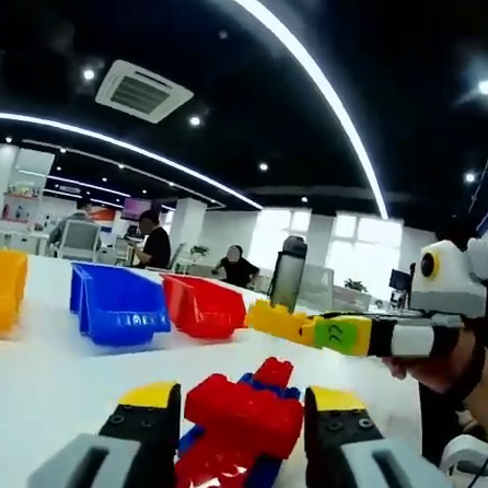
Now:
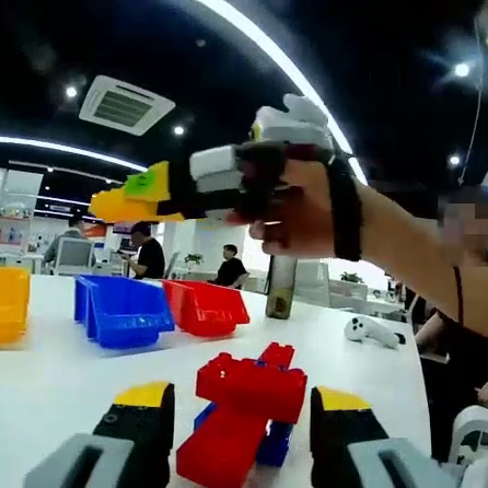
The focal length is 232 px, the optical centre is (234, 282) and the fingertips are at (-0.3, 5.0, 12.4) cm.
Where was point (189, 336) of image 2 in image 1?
[186, 337]
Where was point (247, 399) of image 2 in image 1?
[239, 426]
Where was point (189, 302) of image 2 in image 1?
[188, 302]
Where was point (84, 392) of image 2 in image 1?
[72, 392]
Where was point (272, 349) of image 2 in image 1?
[270, 365]
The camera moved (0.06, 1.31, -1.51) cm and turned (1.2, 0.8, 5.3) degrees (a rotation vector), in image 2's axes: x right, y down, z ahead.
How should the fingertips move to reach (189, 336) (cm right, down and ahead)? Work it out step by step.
Same point in image 1: (186, 337)
Lens distortion: small
Corrected for the turn = (186, 337) rotated by (-1.2, -0.8, -5.3) degrees = (188, 347)
Disparity in y = 347 − 336 = 11 px
Pixels from centre = 347 − 282 = 65 px
Depth = (focal length × move down − pixels from centre × move ahead) / disparity = (232 × 1.31 − 65 × (-1.51)) / 11 = (303.92 − (-98.15)) / 11 = 402.07 / 11 = 36.6 cm
Right of the camera ≈ -7.2 cm
Down from the camera ≈ 8.7 cm
Offset = (right, down, depth) − fingertips = (-7.2, 8.7, 36.6) − (-0.3, 5.0, 12.4) = (-6.9, 3.7, 24.2) cm
If I closed now, would that point be between the fingertips? no
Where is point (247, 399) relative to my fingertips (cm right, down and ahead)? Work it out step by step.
Same point in image 1: (239, 426)
Lens distortion: too large to triangulate
Depth ≈ 11.4 cm
Right of the camera ≈ 0.7 cm
Down from the camera ≈ 6.3 cm
Offset = (right, down, depth) − fingertips = (0.7, 6.3, 11.4) − (-0.3, 5.0, 12.4) = (1.0, 1.3, -1.0) cm
If I closed now, would that point be between the fingertips? maybe
